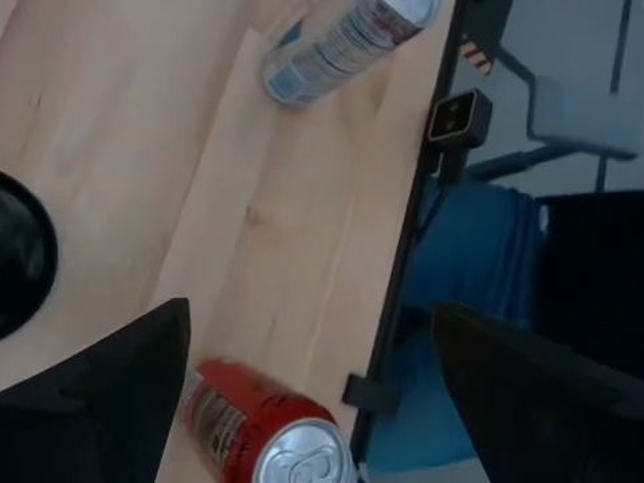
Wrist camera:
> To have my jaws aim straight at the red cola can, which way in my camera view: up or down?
down
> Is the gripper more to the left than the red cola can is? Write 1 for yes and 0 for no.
0
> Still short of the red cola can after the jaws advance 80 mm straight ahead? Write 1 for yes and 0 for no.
0
